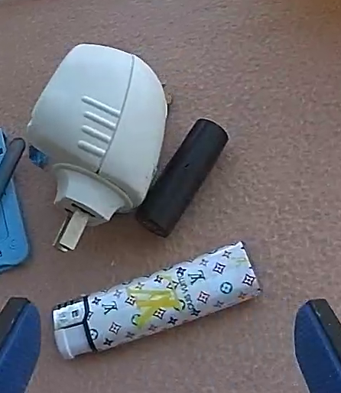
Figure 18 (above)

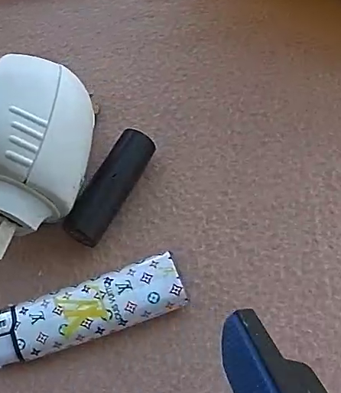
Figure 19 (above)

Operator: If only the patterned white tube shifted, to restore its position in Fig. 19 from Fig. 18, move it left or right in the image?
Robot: Left.
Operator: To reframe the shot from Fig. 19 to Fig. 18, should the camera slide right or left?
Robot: Left.
